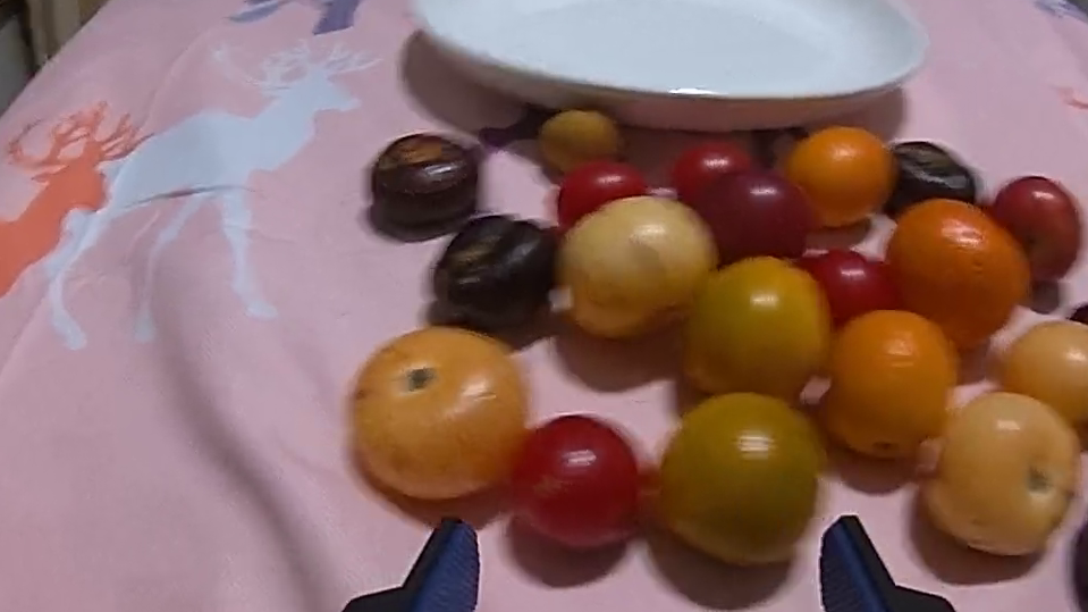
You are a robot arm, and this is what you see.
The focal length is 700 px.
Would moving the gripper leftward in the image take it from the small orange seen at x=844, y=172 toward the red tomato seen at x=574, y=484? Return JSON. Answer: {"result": "yes"}
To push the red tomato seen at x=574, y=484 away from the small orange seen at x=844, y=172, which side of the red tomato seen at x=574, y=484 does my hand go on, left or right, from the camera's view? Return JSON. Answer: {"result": "right"}
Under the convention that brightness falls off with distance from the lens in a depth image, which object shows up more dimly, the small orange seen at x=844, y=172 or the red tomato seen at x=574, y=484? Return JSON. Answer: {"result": "the small orange"}
